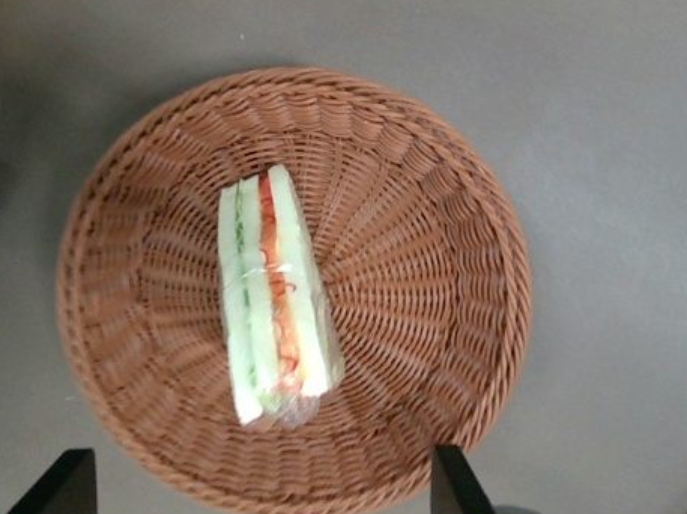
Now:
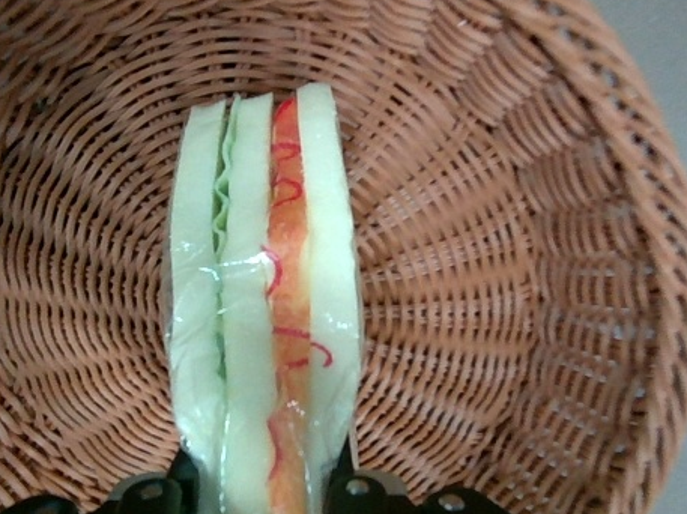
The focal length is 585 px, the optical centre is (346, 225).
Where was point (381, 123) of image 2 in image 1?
[341, 176]
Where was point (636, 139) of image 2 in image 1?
[463, 159]
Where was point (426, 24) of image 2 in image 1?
[349, 124]
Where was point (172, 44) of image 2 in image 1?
[221, 162]
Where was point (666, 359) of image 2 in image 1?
[508, 261]
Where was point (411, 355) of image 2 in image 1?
[389, 297]
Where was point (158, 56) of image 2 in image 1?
[215, 170]
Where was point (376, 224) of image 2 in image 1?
[352, 230]
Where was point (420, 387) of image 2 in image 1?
[399, 314]
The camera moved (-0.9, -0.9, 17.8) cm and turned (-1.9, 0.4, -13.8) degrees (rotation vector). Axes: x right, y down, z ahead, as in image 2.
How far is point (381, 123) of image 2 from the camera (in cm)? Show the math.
Same point in image 1: (341, 176)
Lens distortion: small
Corrected for the turn = (341, 176) rotated by (1.9, -0.4, 13.8) degrees = (351, 156)
Disparity in y = 156 − 123 = 33 px
Pixels from centre = 156 − 225 = -69 px
Depth = (focal length × move down − pixels from centre × move ahead) ÷ disparity = (585 × (-0.9) − (-69) × 17.8) ÷ 33 = (-526.5 − (-1228.2)) ÷ 33 = 701.7 ÷ 33 = 21.3 cm
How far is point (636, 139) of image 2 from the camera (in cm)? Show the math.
Same point in image 1: (463, 159)
Lens distortion: small
Corrected for the turn = (463, 159) rotated by (1.9, -0.4, 13.8) degrees = (474, 169)
Disparity in x = 474 − 636 = -162 px
Pixels from centre = 474 − 346 = 128 px
Depth = (focal length × move right − pixels from centre × move ahead) ÷ disparity = (585 × (-0.9) − 128 × 17.8) ÷ (-162) = (-526.5 − 2278.4) ÷ (-162) = -2804.9 ÷ (-162) = 17.3 cm
